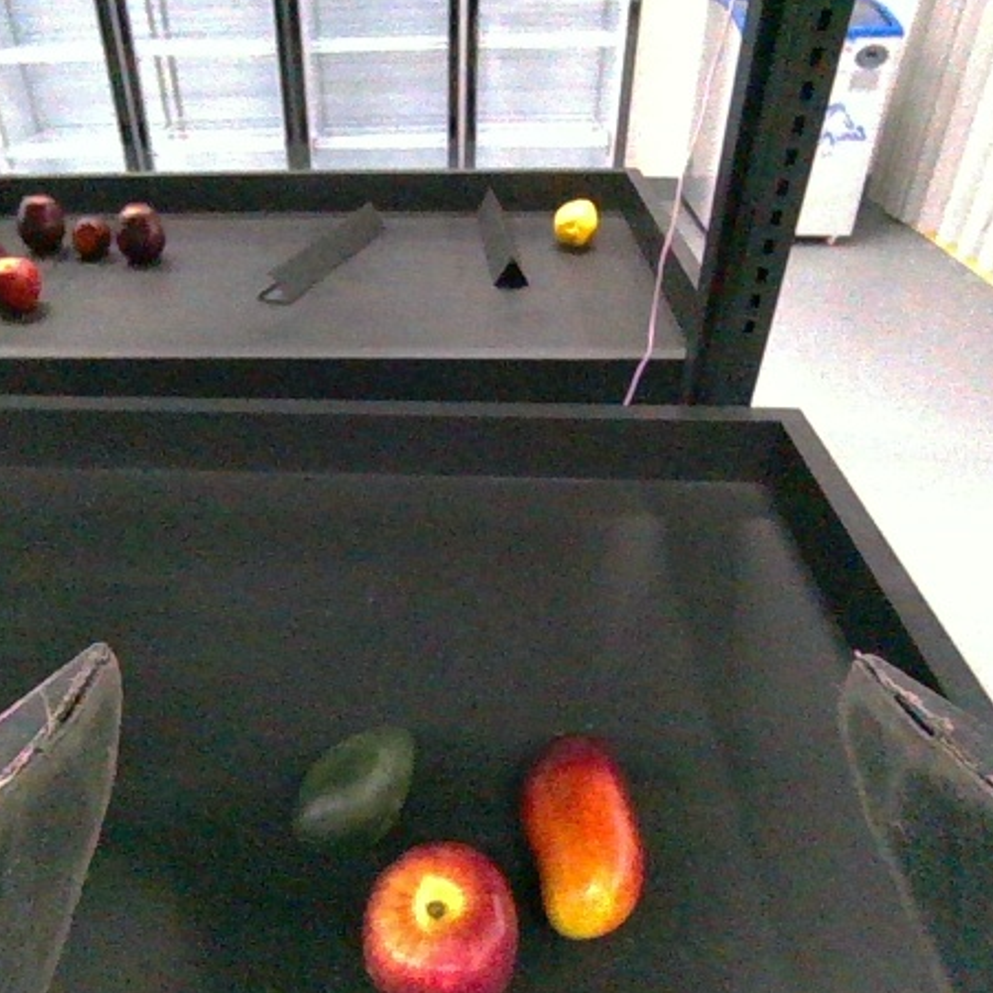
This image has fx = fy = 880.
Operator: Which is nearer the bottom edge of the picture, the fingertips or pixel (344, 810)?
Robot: Pixel (344, 810) is closer to the bottom edge than the fingertips.
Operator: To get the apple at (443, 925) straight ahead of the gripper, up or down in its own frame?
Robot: Move down.
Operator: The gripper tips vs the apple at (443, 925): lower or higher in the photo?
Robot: The gripper tips are higher in the photo.
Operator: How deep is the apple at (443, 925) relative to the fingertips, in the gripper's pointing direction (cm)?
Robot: Still 18.3 centimeters.
